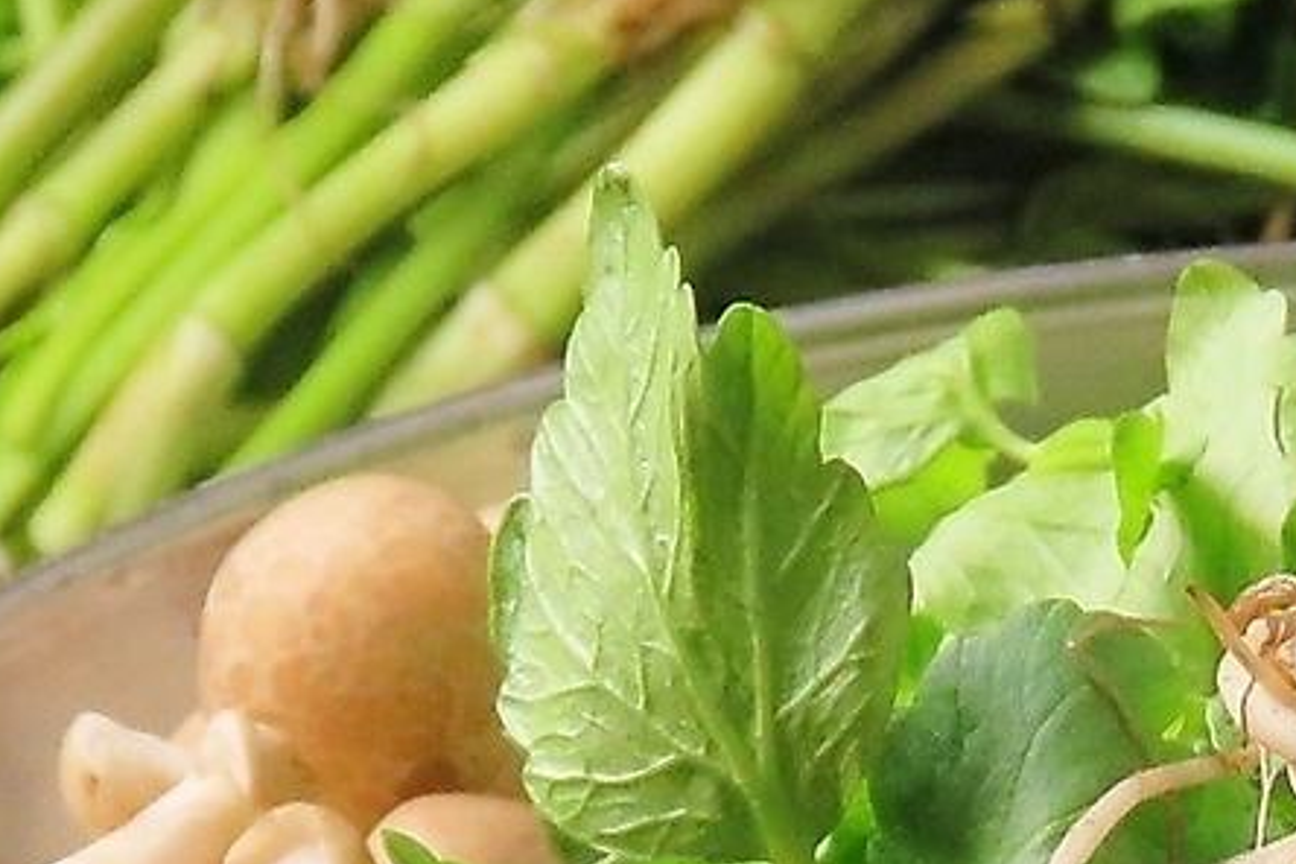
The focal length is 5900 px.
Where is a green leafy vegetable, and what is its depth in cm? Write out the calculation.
Position in the image: (687, 579)
Edges: (637, 194), (713, 853)
Apparent size = √((713 − 637)² + (853 − 194)²) = 663 px
Actual size ≈ 4.1 cm
Depth = focal length × actual size / apparent size = 5900 × 4.1 / 663 = 36.5 cm
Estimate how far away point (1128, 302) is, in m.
0.492
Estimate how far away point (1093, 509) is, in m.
0.424
